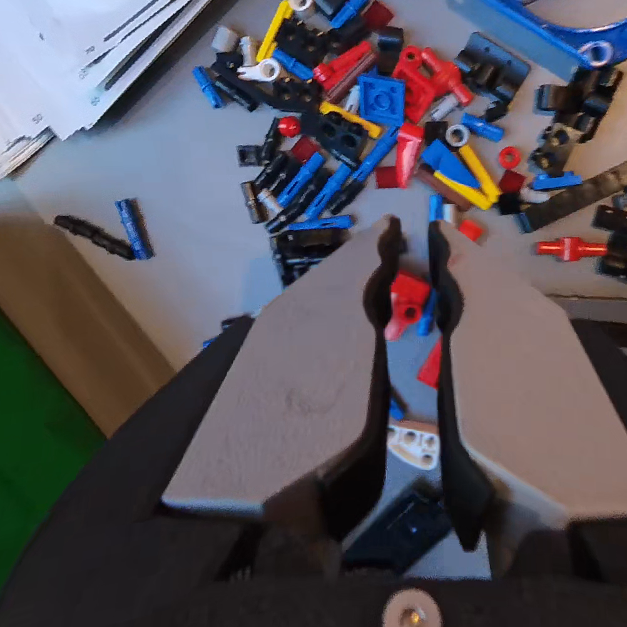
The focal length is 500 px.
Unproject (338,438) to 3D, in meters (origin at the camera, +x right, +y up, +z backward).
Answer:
(0.004, -0.017, -0.075)

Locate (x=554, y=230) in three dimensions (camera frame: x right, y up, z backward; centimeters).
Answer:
(8.9, 3.1, -16.9)

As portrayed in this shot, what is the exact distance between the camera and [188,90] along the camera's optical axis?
0.644 ft

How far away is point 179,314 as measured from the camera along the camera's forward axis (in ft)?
0.722

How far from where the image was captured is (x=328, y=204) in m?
0.189

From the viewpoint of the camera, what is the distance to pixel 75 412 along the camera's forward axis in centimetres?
23.7

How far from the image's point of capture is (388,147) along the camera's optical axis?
175 millimetres

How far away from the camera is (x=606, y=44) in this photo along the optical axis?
0.452 feet

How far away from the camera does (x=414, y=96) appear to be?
0.546ft

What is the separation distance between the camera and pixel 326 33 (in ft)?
0.562

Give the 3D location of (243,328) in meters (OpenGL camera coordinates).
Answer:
(-0.012, -0.002, -0.098)

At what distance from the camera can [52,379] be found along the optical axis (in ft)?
0.787
